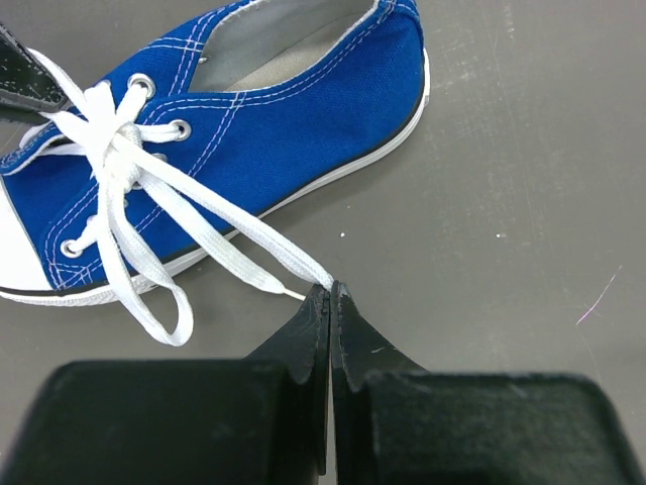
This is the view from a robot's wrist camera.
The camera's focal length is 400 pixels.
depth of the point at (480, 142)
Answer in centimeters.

18.5 cm.

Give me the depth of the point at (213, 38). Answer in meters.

0.144 m.

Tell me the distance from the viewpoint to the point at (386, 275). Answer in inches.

7.7 in.

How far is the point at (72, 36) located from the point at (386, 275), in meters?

0.228 m.

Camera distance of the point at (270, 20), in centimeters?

15.2 cm.

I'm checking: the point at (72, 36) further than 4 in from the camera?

Yes.

